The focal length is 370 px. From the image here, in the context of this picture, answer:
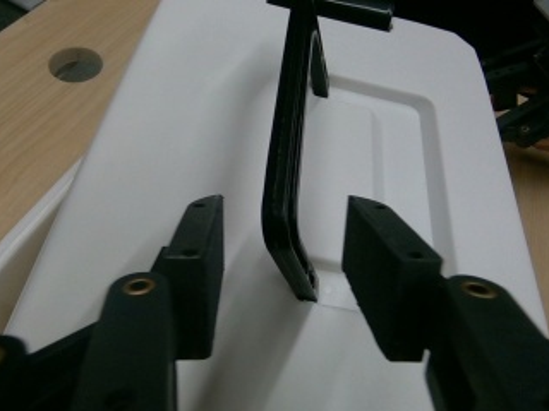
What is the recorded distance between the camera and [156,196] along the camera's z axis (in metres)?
0.128

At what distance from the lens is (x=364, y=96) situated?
0.653 ft

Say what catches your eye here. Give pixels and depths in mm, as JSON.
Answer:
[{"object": "white lid", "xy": [168, 112], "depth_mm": 159}, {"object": "handle", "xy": [289, 172], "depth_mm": 84}]

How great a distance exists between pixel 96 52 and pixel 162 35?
234mm

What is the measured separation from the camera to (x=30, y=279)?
0.115m

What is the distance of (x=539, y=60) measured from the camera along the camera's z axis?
32.0cm

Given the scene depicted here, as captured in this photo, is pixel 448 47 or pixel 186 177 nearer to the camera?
pixel 186 177

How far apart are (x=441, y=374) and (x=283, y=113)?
0.065 meters

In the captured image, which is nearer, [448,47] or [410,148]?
[410,148]

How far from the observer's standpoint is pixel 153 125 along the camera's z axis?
15.3 centimetres

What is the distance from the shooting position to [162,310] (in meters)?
0.061

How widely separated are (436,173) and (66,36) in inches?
14.88

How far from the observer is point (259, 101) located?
0.565 feet

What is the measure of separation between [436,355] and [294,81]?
0.071 m

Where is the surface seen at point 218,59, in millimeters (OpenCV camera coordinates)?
(-27, -71, 177)

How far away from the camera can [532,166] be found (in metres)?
0.412

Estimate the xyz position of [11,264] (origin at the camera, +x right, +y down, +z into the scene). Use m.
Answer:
(-0.101, 0.023, 0.135)

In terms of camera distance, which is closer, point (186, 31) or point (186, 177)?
point (186, 177)
